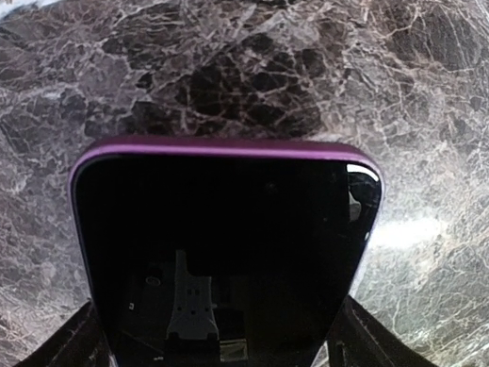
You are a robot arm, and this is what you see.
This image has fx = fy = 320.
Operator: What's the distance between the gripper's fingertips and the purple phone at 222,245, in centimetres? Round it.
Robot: 3 centimetres.
